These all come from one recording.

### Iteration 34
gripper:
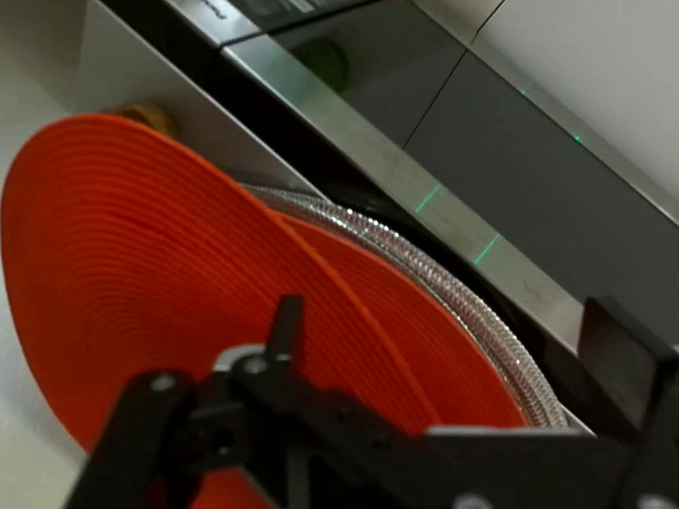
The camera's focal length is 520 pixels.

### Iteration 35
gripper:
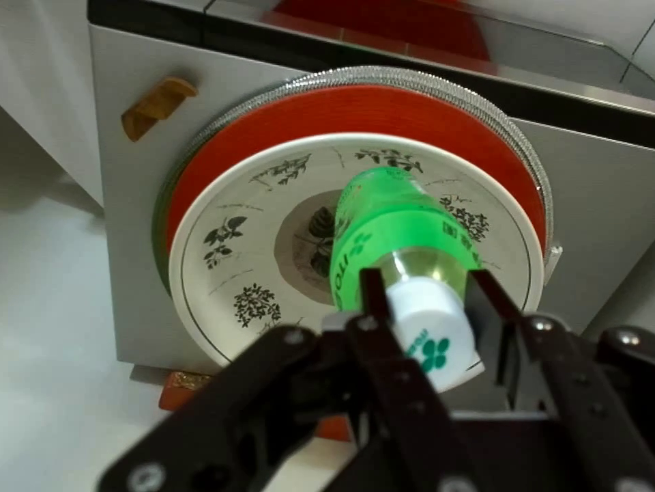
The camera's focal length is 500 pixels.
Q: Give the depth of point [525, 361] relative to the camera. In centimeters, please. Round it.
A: 12
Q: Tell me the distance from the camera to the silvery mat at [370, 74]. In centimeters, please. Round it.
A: 39
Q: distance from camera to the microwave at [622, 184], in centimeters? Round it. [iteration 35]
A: 46
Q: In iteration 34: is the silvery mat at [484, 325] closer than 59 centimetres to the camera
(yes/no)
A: yes
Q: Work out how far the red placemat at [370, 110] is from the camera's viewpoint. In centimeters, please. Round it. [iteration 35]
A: 40
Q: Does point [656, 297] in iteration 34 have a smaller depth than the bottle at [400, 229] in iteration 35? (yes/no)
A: no
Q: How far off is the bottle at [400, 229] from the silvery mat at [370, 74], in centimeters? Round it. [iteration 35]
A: 25
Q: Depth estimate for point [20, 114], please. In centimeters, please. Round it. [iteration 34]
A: 74
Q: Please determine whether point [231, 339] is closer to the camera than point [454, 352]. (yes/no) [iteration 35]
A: no
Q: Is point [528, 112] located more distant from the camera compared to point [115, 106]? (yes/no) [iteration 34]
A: yes
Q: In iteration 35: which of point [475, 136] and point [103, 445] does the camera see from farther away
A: point [103, 445]
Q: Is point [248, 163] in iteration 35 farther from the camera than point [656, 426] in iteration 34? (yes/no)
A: yes
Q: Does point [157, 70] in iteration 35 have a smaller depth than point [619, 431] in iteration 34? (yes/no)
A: no
